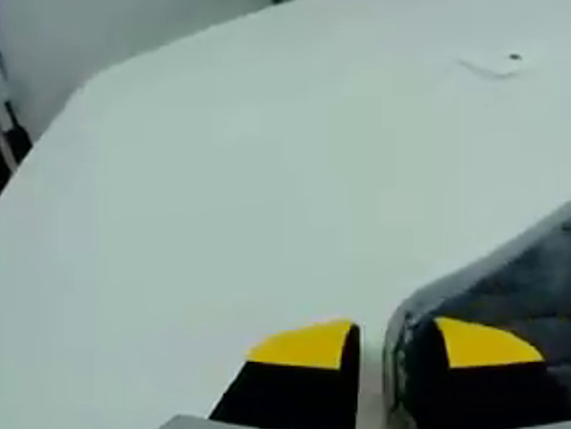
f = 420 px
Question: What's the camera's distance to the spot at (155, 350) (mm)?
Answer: 159mm, roughly.

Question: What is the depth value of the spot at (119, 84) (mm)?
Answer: Depth: 576mm.

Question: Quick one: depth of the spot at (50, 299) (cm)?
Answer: Approximately 21cm.

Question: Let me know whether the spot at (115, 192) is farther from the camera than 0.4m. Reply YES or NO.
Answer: NO.

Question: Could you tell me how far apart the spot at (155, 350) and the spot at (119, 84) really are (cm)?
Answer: Straight line: 52cm.

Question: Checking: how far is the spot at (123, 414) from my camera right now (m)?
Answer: 0.14m, roughly.

